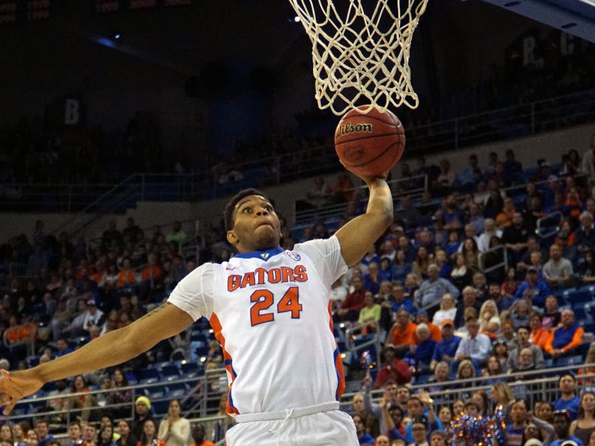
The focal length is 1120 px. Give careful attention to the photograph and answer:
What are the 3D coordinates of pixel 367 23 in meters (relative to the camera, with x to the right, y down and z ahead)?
(0.43, -1.23, 6.93)

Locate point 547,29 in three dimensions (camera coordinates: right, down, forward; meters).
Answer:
(4.47, -3.47, 20.06)

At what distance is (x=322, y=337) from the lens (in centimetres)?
449

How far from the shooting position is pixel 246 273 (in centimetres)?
456

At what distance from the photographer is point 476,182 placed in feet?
55.9

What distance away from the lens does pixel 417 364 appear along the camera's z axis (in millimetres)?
12641

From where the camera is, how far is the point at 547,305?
12.2 metres

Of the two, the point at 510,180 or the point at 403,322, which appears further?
the point at 510,180

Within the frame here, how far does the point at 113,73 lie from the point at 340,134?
21841 millimetres

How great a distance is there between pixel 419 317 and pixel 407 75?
704cm

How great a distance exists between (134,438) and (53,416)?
10.0ft

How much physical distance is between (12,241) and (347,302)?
10447mm

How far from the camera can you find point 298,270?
4.59 m

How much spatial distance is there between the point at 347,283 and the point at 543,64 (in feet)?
22.2

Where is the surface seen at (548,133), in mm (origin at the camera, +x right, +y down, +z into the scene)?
(4082, -1459, 18204)

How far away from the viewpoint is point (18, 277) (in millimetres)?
22076

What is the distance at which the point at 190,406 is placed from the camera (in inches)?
571

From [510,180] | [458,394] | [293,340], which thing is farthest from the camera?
[510,180]

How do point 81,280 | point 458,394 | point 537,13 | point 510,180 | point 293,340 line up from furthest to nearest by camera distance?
point 81,280, point 510,180, point 458,394, point 537,13, point 293,340

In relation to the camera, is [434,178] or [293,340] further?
[434,178]

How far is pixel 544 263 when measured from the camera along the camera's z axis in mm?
13681

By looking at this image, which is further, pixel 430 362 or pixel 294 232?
pixel 294 232

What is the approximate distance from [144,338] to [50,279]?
1723cm
